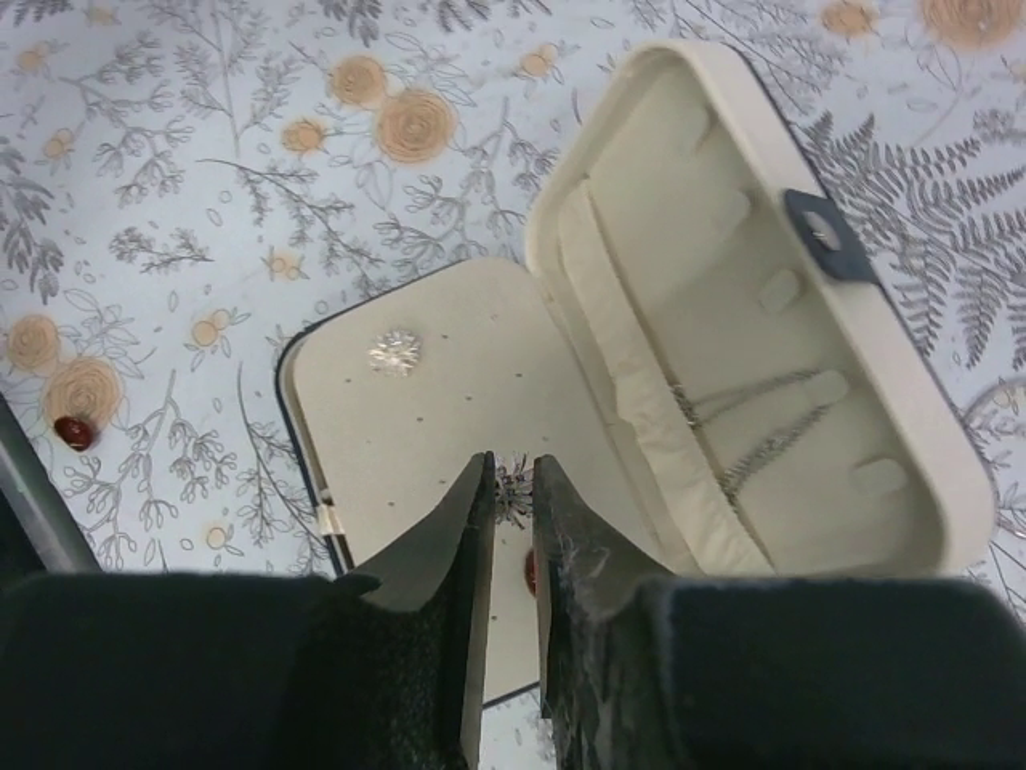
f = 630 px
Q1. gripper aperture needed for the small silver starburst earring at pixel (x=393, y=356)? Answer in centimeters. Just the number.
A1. 2.0

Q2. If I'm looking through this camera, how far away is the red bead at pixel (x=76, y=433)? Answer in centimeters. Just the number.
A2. 28.1

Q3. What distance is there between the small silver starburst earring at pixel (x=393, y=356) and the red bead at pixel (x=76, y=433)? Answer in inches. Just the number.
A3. 6.4

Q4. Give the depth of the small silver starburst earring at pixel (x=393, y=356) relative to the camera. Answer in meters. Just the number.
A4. 0.239

